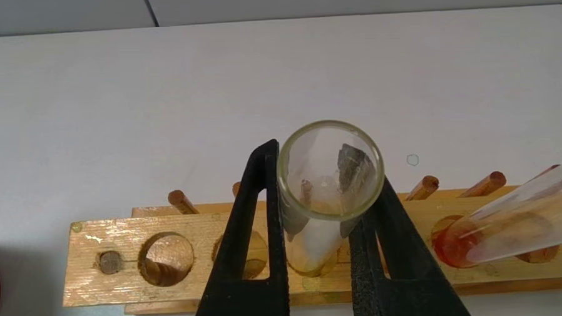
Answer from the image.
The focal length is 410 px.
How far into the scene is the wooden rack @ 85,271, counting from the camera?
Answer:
16.2 centimetres
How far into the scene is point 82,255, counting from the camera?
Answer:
16.5 centimetres
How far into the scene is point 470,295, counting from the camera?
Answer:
24.1 centimetres
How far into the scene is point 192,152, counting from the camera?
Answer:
28.5 centimetres
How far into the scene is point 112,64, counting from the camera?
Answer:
31.9 centimetres
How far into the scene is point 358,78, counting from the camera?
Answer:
30.8 centimetres
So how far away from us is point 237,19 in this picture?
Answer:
33.0 centimetres
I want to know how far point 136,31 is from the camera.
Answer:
33.2 centimetres
